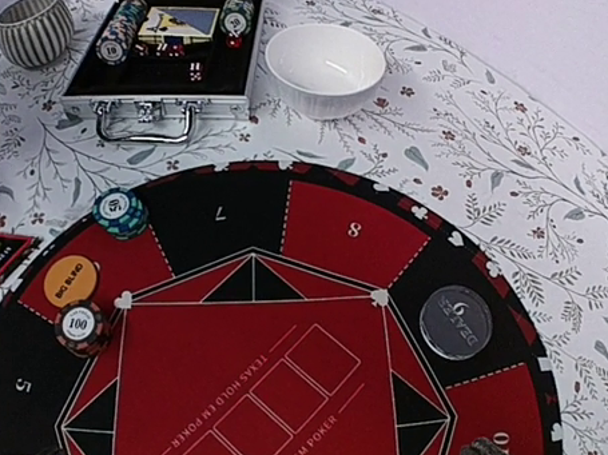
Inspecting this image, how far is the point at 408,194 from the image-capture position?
0.415m

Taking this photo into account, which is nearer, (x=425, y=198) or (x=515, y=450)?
(x=515, y=450)

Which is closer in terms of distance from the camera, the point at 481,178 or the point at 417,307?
the point at 417,307

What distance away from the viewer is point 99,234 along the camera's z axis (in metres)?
0.370

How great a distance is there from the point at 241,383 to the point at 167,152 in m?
0.235

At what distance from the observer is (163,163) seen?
0.418 meters

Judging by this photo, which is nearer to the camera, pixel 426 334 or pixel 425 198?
pixel 426 334

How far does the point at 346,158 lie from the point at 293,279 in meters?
0.140

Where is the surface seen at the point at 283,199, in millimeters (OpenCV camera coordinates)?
(-18, -25, 399)

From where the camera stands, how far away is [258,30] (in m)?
0.490

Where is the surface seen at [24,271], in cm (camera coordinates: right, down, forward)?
(-24.3, 3.7, 34.4)

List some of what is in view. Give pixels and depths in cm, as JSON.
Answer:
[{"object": "case", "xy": [158, 99], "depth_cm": 42.0}, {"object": "orange button", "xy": [71, 282], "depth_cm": 33.8}, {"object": "striped cup", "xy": [34, 30], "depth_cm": 44.2}]

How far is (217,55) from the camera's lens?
0.501 metres

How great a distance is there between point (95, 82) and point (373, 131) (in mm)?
310

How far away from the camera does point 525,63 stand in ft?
1.629

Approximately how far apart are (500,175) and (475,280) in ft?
0.434

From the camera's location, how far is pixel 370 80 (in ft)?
1.393

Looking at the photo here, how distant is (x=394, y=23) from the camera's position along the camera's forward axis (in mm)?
572
